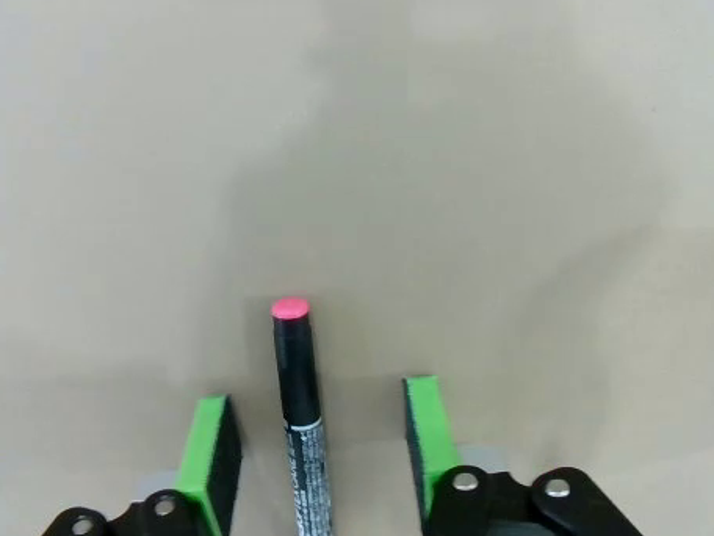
**The pen at (304, 467) and the point at (362, 533): which one is nearer to the camera?**
pen at (304, 467)

**Does the point at (699, 119) lie farther from the camera than the point at (620, 438)?**
No

**Give the depth of the point at (28, 71) relative to the camera. [cm] Leave out the unit.**
11.8

**Which is farther away in this picture, the point at (467, 384) or the point at (287, 22)?**
point at (467, 384)

**How far back from the lens is the point at (194, 381)? [cm] Leave out the unit.**
15.1

**Next, the distance between the point at (28, 71) and the pen at (304, 467). [cm] Leave out the unit.**
12.8

